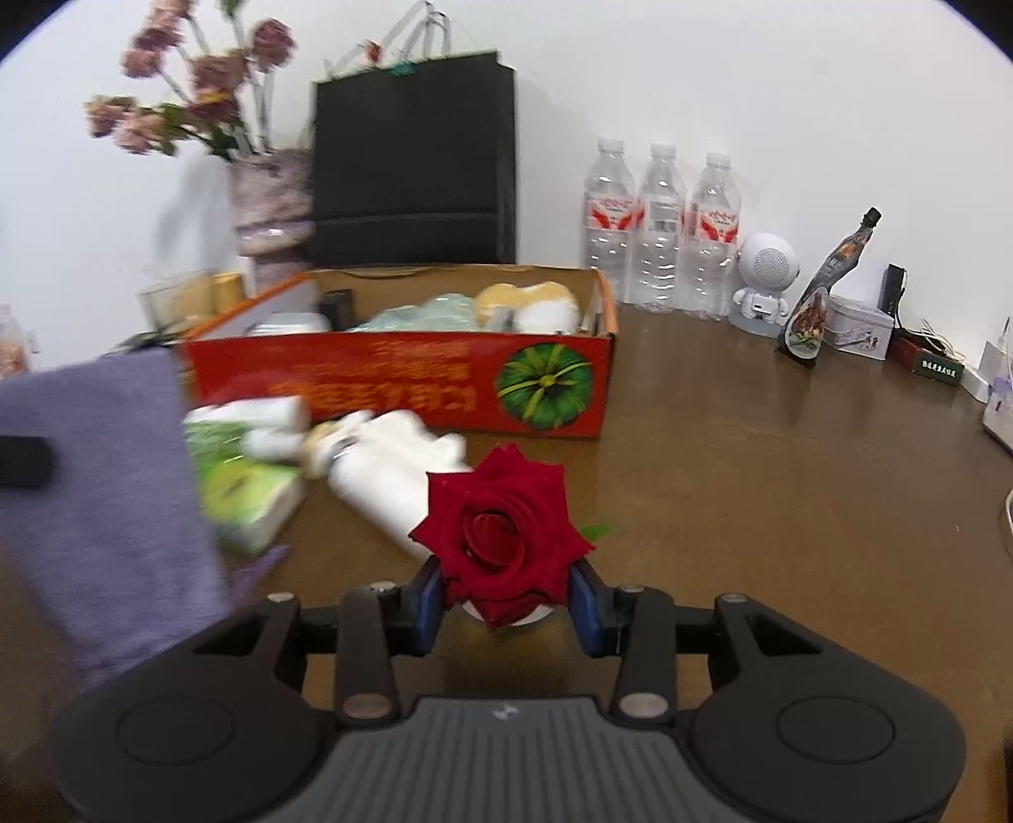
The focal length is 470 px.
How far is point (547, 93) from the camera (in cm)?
47.2
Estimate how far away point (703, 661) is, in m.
0.157
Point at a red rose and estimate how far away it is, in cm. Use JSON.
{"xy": [497, 527], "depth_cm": 12.8}
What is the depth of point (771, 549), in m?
0.212
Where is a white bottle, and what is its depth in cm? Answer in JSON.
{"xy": [610, 181], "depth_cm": 49.7}
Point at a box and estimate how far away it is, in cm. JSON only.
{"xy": [451, 378], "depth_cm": 28.5}
